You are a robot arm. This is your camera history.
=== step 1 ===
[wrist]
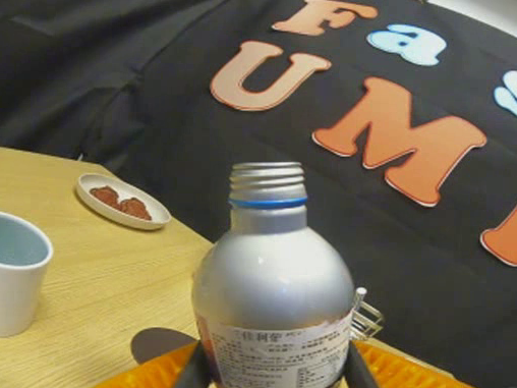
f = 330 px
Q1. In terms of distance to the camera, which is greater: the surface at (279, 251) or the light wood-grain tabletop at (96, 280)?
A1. the light wood-grain tabletop at (96, 280)

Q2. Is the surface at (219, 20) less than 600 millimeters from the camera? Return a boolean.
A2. false

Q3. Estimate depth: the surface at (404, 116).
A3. 771 millimeters

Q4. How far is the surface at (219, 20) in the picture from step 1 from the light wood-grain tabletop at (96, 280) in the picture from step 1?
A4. 962 millimeters

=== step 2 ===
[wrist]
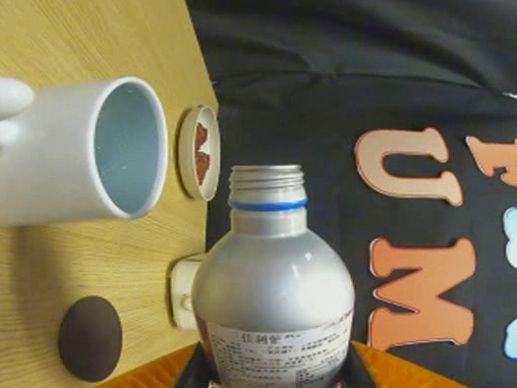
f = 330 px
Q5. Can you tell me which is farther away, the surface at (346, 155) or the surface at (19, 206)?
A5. the surface at (346, 155)

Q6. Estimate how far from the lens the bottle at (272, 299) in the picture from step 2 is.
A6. 100 millimeters

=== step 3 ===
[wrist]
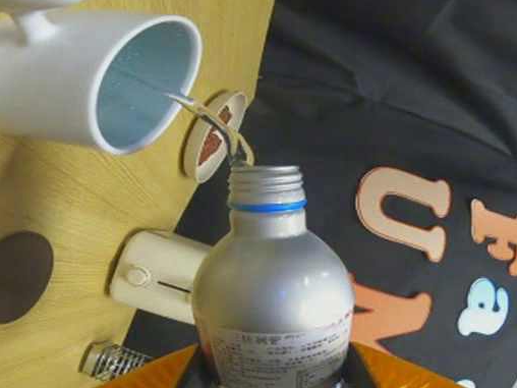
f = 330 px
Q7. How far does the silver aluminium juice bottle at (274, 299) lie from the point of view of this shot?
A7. 99 millimeters

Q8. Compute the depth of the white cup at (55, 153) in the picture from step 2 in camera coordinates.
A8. 118 millimeters

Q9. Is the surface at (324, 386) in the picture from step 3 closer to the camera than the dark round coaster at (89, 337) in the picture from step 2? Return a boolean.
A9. true

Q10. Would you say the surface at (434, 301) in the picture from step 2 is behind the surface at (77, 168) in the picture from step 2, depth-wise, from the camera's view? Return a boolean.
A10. true

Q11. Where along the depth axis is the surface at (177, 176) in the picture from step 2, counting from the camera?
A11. 529 millimeters

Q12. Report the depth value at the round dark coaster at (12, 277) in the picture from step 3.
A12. 213 millimeters

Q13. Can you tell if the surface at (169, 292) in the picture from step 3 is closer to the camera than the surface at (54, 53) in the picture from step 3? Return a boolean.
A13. false

